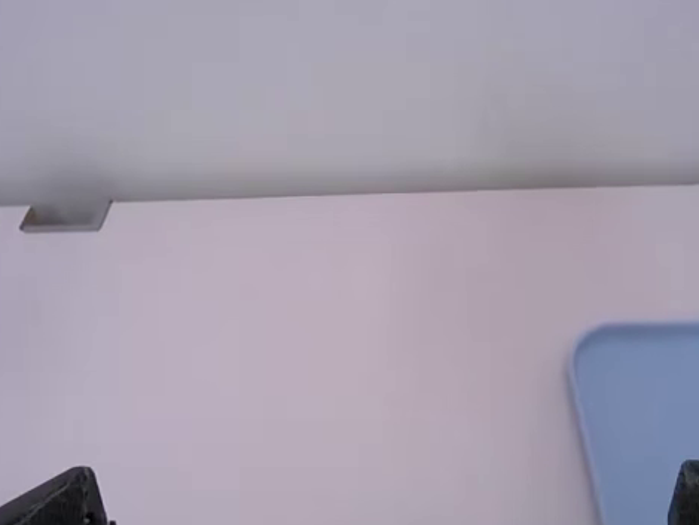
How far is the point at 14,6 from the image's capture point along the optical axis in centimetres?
39.6

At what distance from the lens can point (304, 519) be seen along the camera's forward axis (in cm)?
30.1

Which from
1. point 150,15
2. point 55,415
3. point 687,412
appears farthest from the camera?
point 150,15

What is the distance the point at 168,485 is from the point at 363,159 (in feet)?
0.92

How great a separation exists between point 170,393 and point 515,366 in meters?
0.21

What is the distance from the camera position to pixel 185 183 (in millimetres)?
497

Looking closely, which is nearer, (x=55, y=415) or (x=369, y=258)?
(x=55, y=415)

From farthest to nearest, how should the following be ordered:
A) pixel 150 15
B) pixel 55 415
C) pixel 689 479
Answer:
pixel 150 15
pixel 55 415
pixel 689 479

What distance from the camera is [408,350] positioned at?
36.7cm

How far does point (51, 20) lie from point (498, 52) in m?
0.30

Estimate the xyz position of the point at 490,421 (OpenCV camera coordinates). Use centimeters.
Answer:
(8.1, 9.2, 33.0)

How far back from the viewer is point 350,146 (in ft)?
1.53

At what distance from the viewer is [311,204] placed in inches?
18.28

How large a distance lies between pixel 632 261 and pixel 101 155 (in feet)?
1.36

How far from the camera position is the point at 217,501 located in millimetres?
311

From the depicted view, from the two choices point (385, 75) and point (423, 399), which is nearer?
point (423, 399)

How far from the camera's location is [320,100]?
0.44 metres

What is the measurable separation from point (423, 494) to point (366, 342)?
10.3 centimetres

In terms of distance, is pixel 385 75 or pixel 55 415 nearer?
pixel 55 415

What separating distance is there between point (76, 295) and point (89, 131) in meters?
0.13

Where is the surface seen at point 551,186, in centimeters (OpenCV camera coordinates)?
(17.1, -6.4, 48.7)

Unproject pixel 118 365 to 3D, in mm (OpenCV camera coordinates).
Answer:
(-146, 65, 375)

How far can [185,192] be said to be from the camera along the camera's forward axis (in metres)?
0.50
